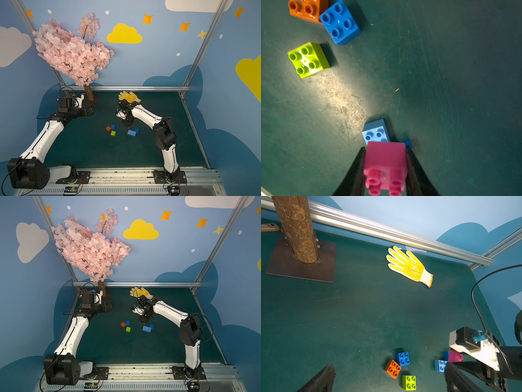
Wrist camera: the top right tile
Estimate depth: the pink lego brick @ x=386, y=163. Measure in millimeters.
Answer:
Maybe 77 mm.
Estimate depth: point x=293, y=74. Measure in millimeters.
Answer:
Maybe 142 mm.
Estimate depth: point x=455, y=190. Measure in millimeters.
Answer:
Maybe 222 mm.
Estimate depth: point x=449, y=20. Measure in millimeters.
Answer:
Maybe 142 mm.
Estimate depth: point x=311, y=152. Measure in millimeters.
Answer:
Maybe 178 mm.
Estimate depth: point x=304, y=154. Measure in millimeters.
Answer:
Maybe 178 mm.
